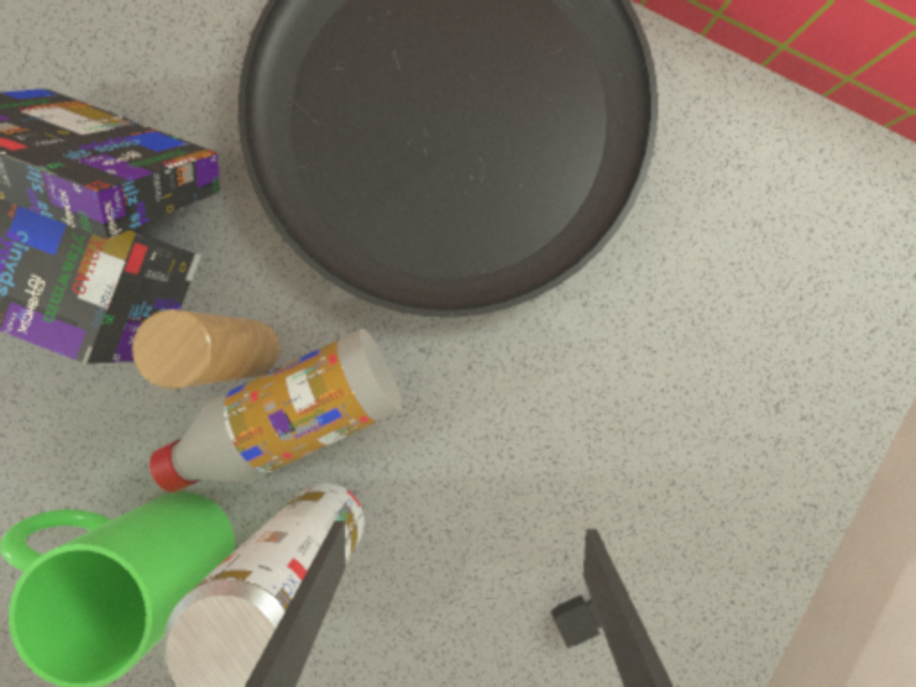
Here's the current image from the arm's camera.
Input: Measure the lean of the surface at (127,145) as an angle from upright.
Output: 37 degrees.
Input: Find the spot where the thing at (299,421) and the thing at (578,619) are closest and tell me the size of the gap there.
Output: 17.4 cm.
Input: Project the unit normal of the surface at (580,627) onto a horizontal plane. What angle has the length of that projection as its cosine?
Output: 90 degrees.
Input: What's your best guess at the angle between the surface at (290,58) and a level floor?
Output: 21 degrees.
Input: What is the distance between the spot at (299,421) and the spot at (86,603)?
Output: 17.4 cm.
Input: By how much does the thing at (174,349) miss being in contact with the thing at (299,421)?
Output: 0.4 cm.
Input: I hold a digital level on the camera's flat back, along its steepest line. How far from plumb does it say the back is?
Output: 89 degrees.
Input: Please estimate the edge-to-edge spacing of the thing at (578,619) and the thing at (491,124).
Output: 20.2 cm.
